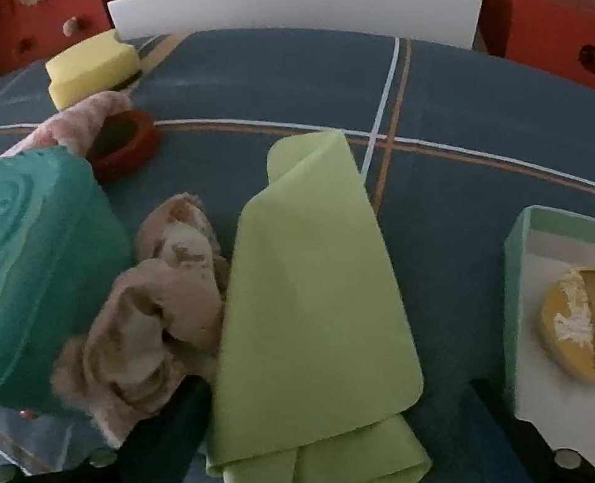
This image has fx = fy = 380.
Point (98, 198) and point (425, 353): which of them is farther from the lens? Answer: point (425, 353)
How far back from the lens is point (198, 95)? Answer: 25.1 cm
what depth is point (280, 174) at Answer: 15.3 cm
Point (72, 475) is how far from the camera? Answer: 6.0 cm
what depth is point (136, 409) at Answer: 10.0 cm
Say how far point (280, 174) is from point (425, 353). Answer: 9.2 cm
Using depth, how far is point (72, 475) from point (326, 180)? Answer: 12.2 cm
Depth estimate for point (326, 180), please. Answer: 13.9 cm
